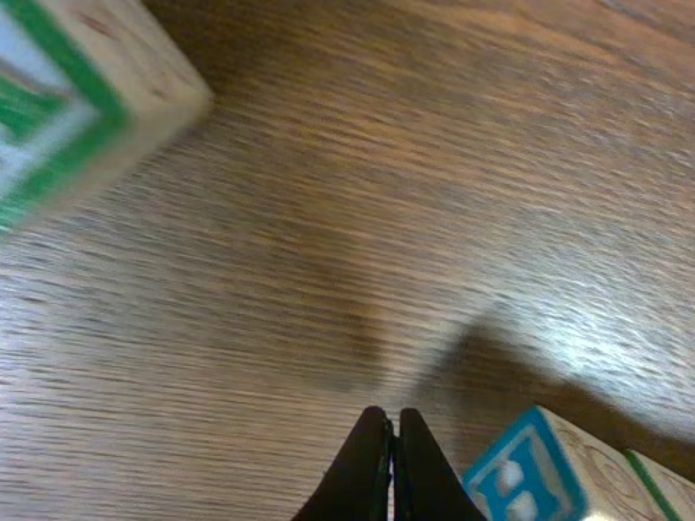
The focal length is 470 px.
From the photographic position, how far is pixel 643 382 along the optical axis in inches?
4.13

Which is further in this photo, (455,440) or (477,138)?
(455,440)

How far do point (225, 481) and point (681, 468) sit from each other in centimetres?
11.7

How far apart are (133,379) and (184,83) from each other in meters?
0.07

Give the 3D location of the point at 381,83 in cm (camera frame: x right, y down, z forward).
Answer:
(0.6, -3.1, 8.2)

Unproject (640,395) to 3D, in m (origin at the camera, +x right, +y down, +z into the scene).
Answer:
(0.070, 0.033, 0.106)

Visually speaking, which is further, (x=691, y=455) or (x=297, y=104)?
(x=691, y=455)

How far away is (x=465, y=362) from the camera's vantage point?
103mm

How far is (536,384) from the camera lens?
105 mm

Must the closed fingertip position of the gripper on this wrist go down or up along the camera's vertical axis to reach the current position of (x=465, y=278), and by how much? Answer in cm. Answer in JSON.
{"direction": "up", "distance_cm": 3.1}

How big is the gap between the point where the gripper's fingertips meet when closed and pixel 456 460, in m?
0.03

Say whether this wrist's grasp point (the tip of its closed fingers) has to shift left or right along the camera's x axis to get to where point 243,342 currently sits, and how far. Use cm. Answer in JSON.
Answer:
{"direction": "left", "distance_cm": 3.0}

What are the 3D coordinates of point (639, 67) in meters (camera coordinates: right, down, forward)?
(0.052, -0.035, 0.079)

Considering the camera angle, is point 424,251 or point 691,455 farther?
point 691,455

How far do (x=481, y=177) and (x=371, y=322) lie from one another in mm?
37

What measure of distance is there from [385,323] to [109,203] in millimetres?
58

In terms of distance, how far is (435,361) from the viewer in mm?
103

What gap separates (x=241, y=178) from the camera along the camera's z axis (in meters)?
0.09

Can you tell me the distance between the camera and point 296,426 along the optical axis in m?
0.11

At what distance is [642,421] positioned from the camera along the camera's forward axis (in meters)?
0.11

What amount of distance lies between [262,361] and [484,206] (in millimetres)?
57

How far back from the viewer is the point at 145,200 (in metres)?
0.09

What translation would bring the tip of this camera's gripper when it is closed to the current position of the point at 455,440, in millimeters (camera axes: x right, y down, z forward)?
(18, 9, 17)

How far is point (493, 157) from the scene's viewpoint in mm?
86

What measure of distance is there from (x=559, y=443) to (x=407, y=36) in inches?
3.28
